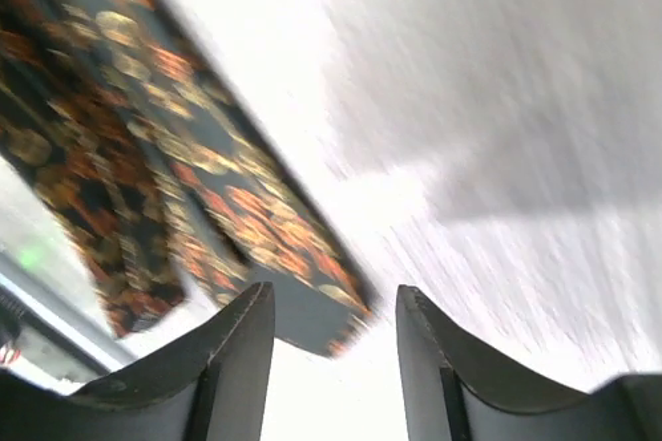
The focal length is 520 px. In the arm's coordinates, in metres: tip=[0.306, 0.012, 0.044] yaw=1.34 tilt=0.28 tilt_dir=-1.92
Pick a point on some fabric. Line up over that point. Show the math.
Fabric: at (45, 37)
Where the gripper would land: (362, 210)
Error right in the image: about -0.098 m
Error up in the image: about 0.047 m
Image right, in the arm's axes = (cos(yaw), sin(yaw)) = (cos(1.34), sin(1.34)) = (0.229, 0.973)
Image up, in the arm's axes = (-sin(yaw), cos(yaw)) = (-0.973, 0.229)
Move = error right * image right + error up * image up = -0.098 * (0.229, 0.973) + 0.047 * (-0.973, 0.229) = (-0.068, -0.085) m
New position = tip + move = (0.306, 0.012) + (-0.068, -0.085) = (0.238, -0.073) m
Length of the move = sqrt((-0.068)^2 + (-0.085)^2) = 0.109 m
Lined up to begin with (within 0.02 m)? 0.109 >= 0.02, so no
